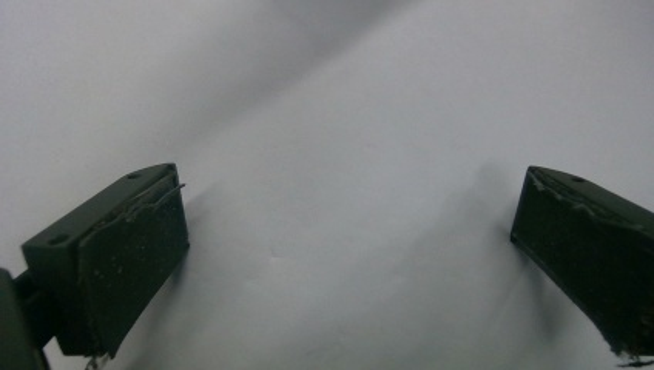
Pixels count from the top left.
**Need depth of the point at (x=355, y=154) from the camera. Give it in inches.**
4.3 inches

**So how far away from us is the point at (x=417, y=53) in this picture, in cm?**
12.6 centimeters

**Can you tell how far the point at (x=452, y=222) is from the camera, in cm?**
10.1 centimeters

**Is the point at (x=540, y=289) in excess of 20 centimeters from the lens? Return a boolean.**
false

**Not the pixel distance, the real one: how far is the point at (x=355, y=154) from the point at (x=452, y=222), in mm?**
36 millimeters

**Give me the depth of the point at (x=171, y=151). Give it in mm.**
108 millimeters

